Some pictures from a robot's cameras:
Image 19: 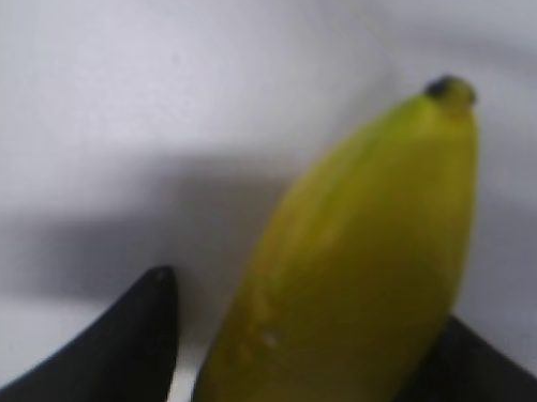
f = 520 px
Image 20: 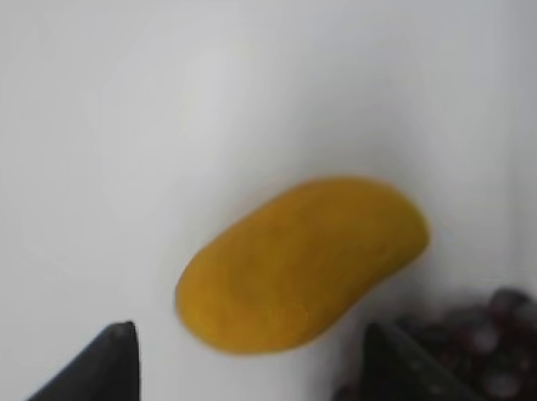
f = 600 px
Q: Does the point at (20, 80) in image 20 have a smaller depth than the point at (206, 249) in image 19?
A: no
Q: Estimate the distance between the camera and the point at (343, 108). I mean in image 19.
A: 11.1 cm
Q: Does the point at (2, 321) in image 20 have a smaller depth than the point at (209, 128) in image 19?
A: no
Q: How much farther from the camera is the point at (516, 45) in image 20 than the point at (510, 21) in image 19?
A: 19.4 cm
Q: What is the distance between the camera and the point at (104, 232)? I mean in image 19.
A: 12.0 cm
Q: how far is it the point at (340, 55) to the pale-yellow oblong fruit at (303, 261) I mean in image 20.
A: 11.0 cm
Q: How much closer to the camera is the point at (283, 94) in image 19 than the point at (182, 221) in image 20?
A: 21.2 cm
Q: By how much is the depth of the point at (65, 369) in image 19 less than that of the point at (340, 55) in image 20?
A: 22.5 cm
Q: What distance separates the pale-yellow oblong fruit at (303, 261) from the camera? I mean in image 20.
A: 26.8 cm
